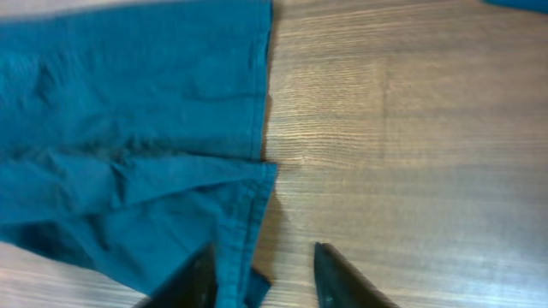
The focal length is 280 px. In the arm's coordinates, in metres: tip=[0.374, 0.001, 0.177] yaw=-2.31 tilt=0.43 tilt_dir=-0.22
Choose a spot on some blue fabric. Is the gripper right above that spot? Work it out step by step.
Blue fabric: pixel (138, 180)
Going straight down, the gripper lands at: (314, 178)
Error right in the picture ~ -0.171 m
Error up in the picture ~ -0.003 m
Picture right, in the arm's axes = (cos(yaw), sin(yaw)) = (cos(-2.31), sin(-2.31)) = (-0.674, -0.739)
Picture up, in the arm's axes = (-sin(yaw), cos(yaw)) = (0.739, -0.674)
Move = error right * picture right + error up * picture up = -0.171 * (-0.674, -0.739) + (-0.003) * (0.739, -0.674) = (0.113, 0.128) m
New position = tip + move = (0.374, 0.001) + (0.113, 0.128) = (0.487, 0.129) m
Length of the move = sqrt(0.113**2 + 0.128**2) = 0.171 m
Lined up (within 0.02 m)? 0.171 >= 0.02, so no
